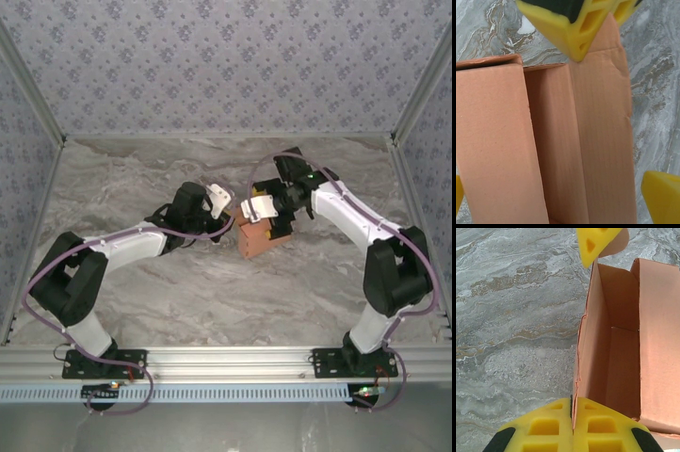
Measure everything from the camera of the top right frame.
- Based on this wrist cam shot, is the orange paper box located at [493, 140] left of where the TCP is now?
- Yes
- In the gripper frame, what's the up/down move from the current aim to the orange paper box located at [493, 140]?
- Up 2 cm
